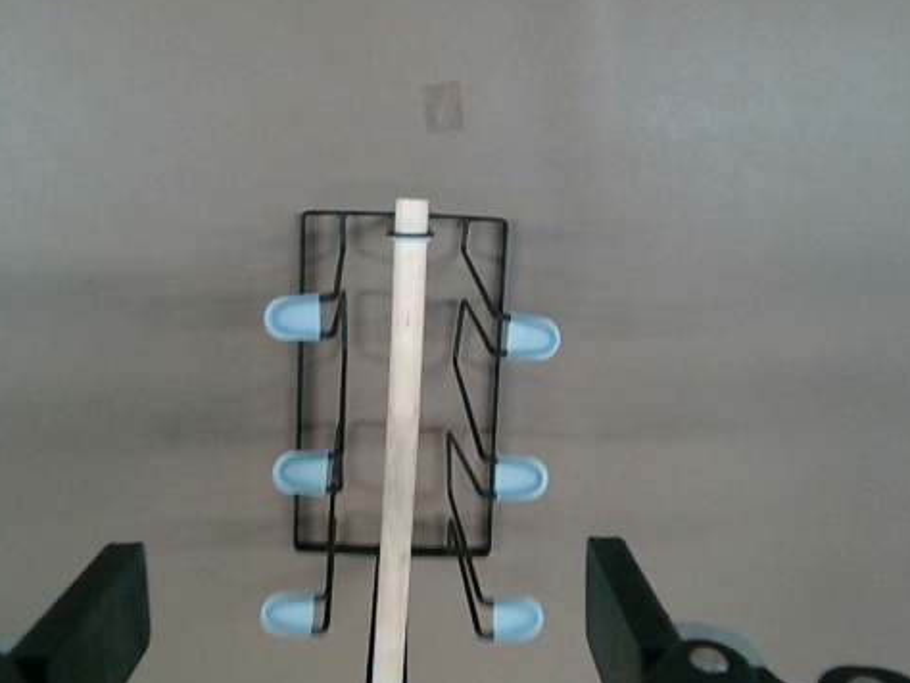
Operator: Does the TCP fall short of the rod after 2.6 inches along its heading? Reply YES or NO.
Robot: YES
Operator: What would it take, sideways and vertically, for the arm to point at the rod?
Robot: Right: 0.3 inches and up: 2.9 inches
